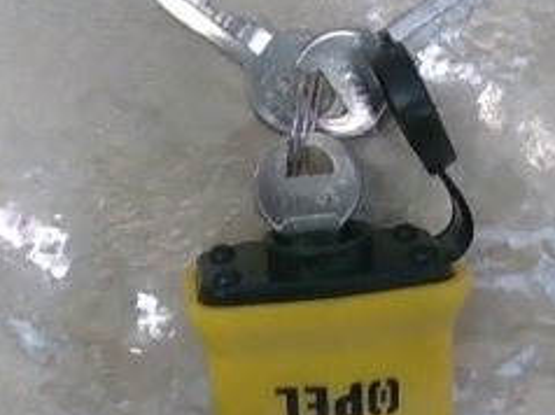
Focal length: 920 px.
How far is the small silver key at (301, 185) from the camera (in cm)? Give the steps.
True size ~ 1.9 cm
Endpoints: (256, 191), (362, 178)
Apparent size = sqrt((362 - 256)**2 + (191 - 178)**2) = 107 px
Distance from the camera = focal length * true size / apparent size = 920 * 1.9 / 107 = 16.3 cm
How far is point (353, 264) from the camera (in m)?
0.159
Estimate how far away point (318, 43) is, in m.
0.167
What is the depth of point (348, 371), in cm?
15.9
